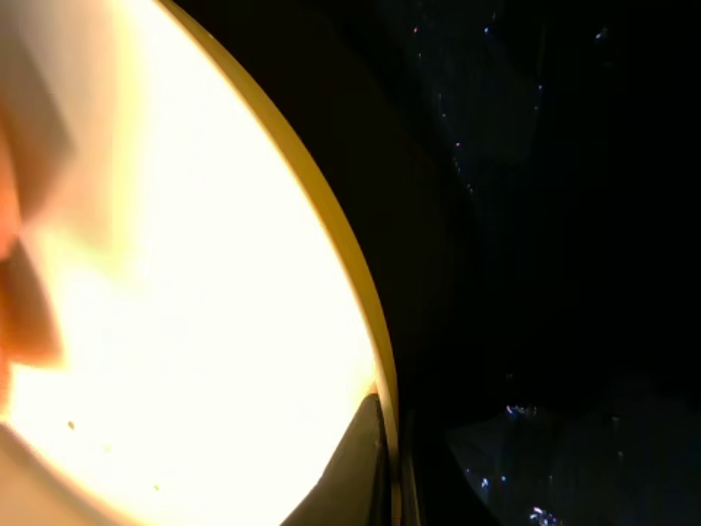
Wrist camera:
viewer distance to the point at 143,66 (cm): 8.7
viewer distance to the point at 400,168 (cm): 7.5
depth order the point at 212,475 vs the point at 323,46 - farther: point at 212,475
